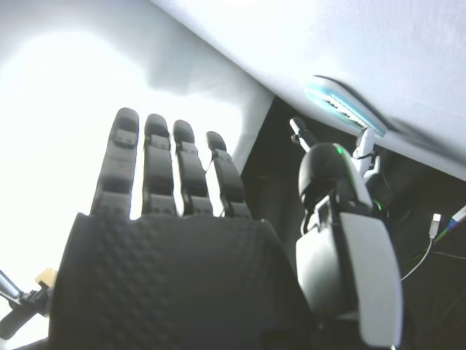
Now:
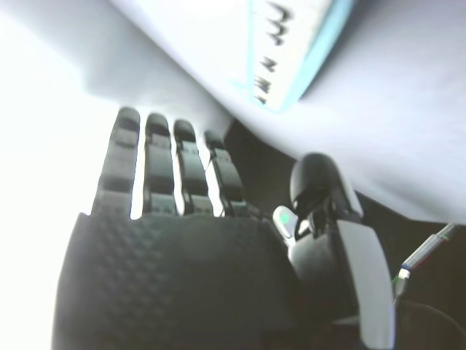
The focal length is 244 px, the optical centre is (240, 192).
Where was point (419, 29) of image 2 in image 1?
out of view
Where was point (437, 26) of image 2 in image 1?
out of view
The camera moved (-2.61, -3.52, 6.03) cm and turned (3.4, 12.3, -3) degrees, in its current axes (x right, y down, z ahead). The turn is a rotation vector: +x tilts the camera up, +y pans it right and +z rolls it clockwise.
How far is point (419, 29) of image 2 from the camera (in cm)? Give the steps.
Match in image 1: out of view, so can't triangulate
Estimated depth ≈ 11.3 cm
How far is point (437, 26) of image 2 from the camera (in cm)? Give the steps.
Match in image 1: out of view, so can't triangulate
Estimated depth ≈ 10.6 cm
